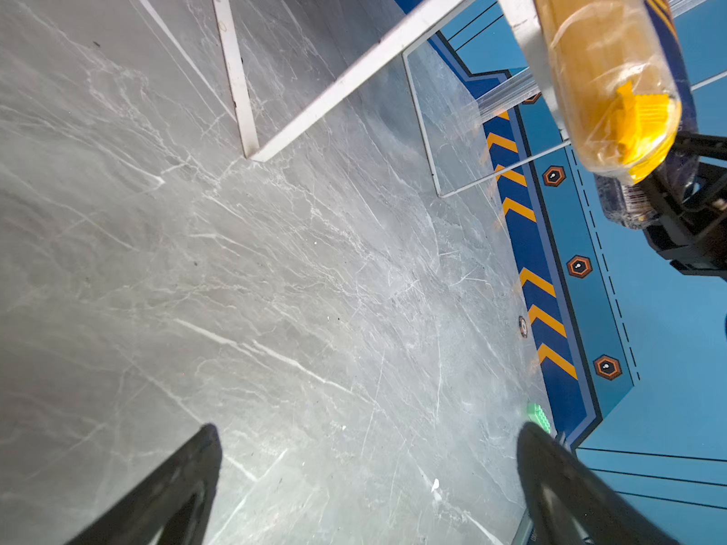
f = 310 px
Does the point at (527,274) appear deeper in the image than the point at (196,72)? Reply YES or NO.

YES

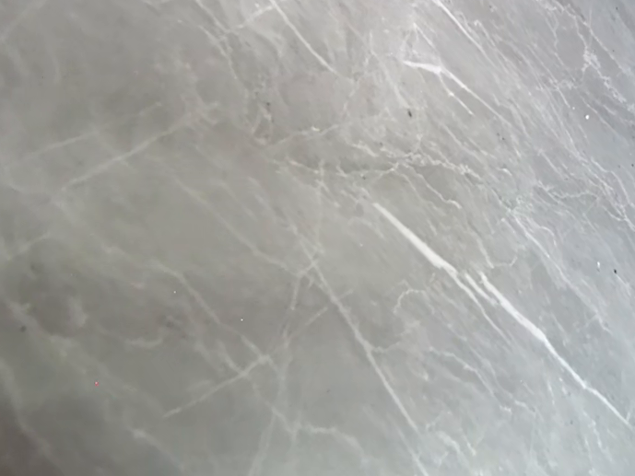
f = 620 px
Does the point at (575,225) appear deeper in the image than the point at (30,295)? Reply YES or NO.

YES

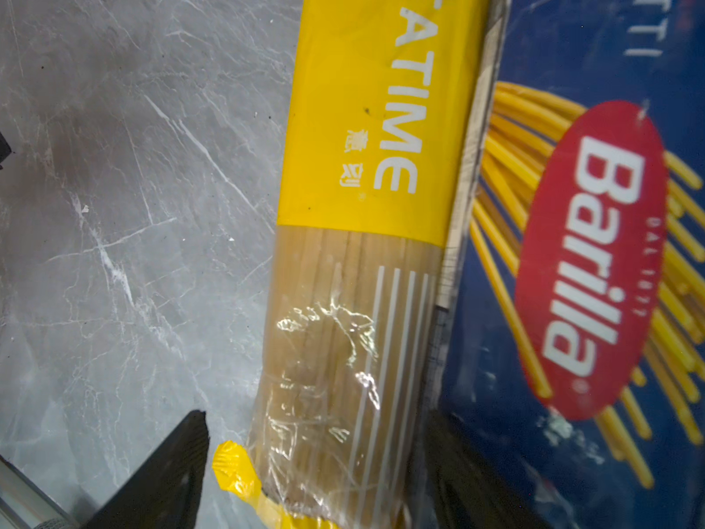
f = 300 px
Does the point at (313,280) appear deeper in the image than the point at (624,337)? Reply YES or NO.

YES

